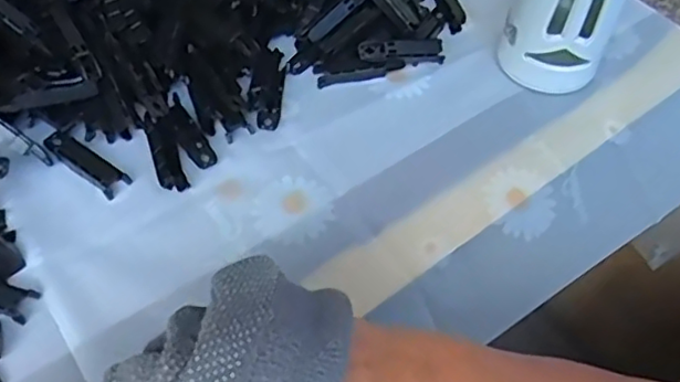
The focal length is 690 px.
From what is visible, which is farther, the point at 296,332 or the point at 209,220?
the point at 209,220

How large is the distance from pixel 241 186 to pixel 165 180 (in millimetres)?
47

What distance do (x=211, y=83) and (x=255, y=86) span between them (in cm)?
2.9

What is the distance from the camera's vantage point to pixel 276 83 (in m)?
0.47

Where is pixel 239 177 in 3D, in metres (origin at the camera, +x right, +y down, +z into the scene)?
(-0.063, -0.009, 0.431)

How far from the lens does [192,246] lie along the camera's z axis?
0.40 metres

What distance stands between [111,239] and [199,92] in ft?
0.38

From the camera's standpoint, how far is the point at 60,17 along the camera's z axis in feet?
1.46

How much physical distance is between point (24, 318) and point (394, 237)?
21.1 cm

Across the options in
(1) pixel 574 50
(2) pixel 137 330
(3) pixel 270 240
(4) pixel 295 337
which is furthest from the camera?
(1) pixel 574 50

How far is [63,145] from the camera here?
1.424 feet

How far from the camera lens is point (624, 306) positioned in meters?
0.82

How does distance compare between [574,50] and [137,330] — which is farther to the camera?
[574,50]

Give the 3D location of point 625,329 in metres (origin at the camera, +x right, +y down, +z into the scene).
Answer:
(0.343, 0.167, 0.829)

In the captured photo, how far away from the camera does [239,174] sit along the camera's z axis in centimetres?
43.2

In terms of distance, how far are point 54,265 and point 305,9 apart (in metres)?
0.25

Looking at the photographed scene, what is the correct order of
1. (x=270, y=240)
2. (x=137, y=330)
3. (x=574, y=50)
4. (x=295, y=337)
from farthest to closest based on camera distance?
(x=574, y=50)
(x=270, y=240)
(x=137, y=330)
(x=295, y=337)

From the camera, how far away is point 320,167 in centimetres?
43.4

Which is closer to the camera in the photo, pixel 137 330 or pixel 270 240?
pixel 137 330

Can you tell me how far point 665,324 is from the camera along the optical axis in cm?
77.6

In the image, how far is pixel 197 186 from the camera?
42.6 centimetres

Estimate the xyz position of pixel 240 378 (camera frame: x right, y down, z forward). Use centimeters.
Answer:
(-3.5, 6.5, 23.9)

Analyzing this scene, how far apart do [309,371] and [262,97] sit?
24.5 cm
